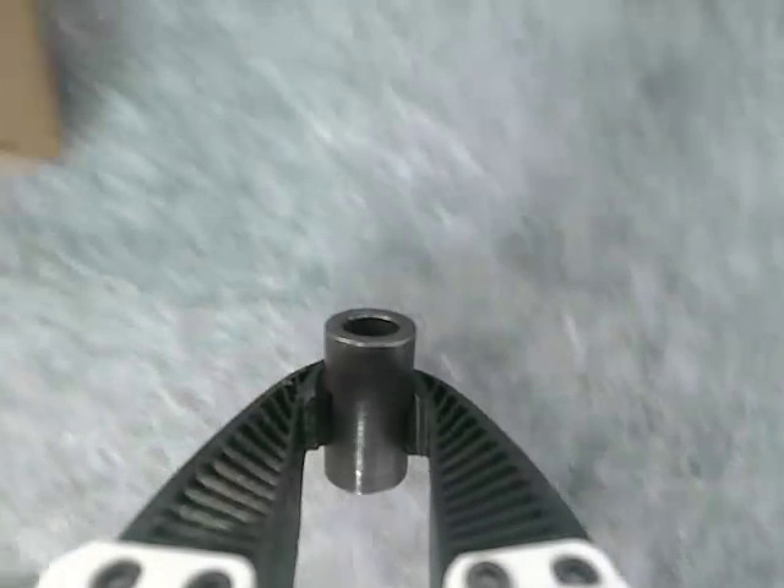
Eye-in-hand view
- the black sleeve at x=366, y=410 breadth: 18 millimeters
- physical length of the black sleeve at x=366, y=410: 39 millimeters
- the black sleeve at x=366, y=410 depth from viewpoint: 113 millimeters
